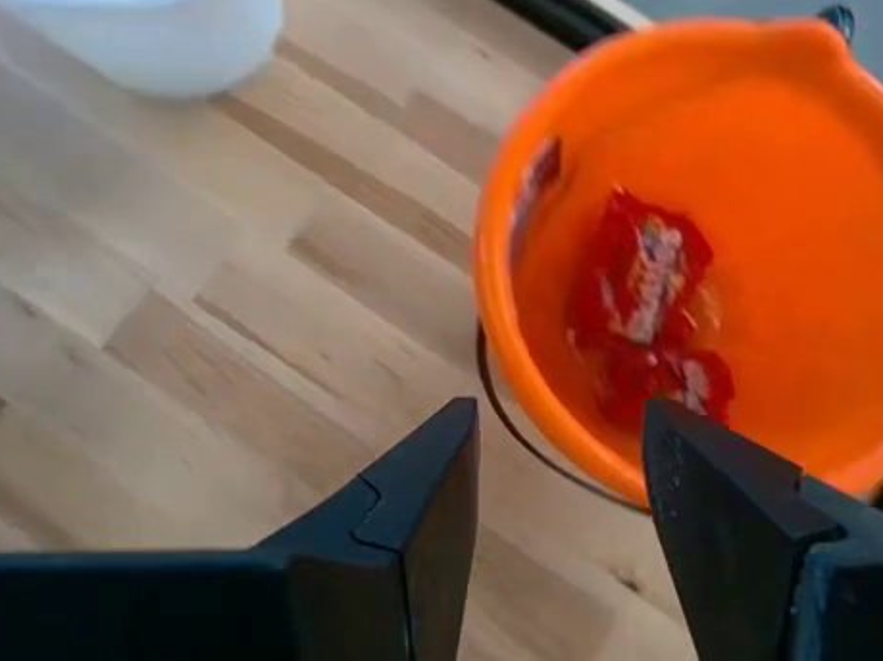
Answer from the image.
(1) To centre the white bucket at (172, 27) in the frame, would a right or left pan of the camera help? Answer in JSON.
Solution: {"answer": "left"}
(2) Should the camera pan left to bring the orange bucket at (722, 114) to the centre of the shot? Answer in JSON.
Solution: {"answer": "no"}
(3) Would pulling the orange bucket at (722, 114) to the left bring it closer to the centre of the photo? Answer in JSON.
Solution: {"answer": "yes"}
